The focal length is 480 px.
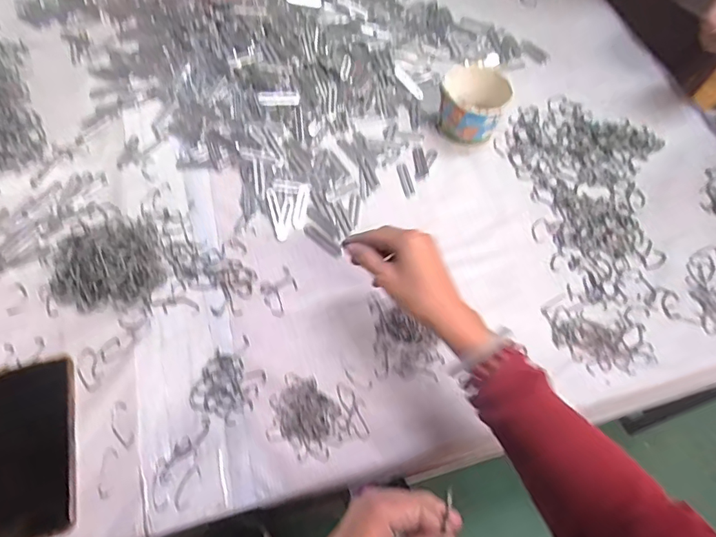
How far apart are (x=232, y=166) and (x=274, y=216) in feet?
0.332

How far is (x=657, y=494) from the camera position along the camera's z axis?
342mm

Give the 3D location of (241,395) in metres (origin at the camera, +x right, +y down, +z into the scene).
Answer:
(-0.121, 0.132, 0.490)

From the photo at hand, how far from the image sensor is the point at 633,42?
2.675 feet

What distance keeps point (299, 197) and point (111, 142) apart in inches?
10.95

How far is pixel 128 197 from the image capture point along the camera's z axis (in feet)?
1.976

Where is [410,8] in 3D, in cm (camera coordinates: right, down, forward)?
(9.0, -45.5, 84.3)

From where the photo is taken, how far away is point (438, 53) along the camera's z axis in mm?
780

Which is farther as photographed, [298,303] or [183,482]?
[298,303]

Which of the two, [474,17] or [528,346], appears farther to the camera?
[474,17]

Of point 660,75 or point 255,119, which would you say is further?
point 660,75

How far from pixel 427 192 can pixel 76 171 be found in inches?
18.36

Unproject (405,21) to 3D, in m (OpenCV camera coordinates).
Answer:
(0.080, -0.422, 0.822)

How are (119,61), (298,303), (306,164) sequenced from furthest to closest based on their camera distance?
1. (119,61)
2. (306,164)
3. (298,303)

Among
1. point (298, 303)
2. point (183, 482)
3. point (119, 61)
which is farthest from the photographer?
point (119, 61)

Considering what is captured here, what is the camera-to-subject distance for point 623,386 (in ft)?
1.769

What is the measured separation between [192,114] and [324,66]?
0.687 feet

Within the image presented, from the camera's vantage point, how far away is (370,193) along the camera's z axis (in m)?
0.638

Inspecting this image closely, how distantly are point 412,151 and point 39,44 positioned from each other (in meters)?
0.615

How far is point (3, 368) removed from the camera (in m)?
0.478

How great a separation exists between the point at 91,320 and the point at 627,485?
522 millimetres

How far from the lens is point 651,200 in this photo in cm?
66.8

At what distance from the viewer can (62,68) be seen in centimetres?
71.7
